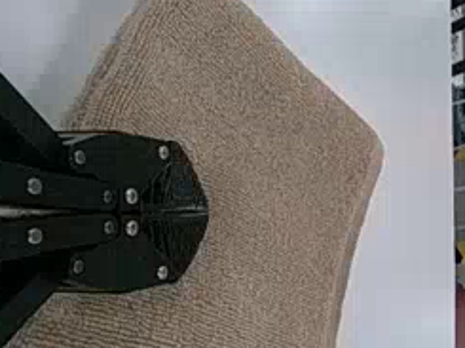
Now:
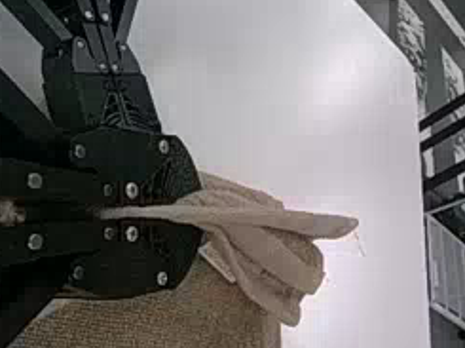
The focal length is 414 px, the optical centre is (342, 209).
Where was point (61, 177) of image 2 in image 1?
on the gripper
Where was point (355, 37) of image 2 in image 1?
out of view
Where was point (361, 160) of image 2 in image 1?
[408, 5]
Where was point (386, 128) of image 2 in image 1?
out of view
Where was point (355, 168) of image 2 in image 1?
[404, 10]
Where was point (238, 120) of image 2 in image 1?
out of view
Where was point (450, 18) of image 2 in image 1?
out of view
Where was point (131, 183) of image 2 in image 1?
on the gripper
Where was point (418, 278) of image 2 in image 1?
[448, 124]
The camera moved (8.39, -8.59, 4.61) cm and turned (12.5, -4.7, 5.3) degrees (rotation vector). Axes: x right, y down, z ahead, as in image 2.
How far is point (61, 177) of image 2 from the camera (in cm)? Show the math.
In image 1: it moves with the camera, so can't triangulate
Estimated depth ≈ 13.5 cm
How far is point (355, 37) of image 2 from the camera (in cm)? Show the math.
In image 1: out of view, so can't triangulate
Estimated depth ≈ 63.3 cm
